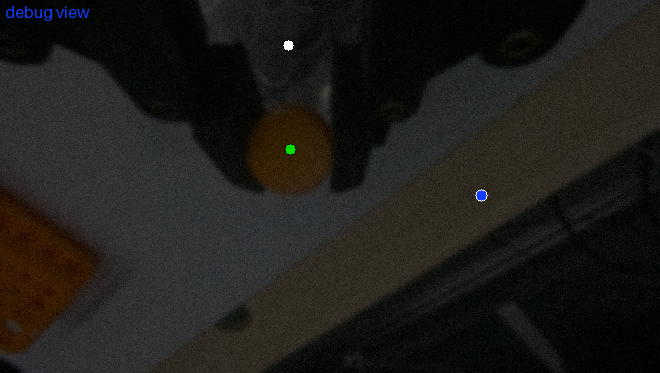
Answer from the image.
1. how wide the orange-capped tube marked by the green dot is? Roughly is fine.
2 centimetres
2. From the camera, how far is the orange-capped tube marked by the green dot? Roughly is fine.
8 centimetres
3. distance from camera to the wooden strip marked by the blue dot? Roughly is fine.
29 centimetres
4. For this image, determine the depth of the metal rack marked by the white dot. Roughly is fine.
16 centimetres
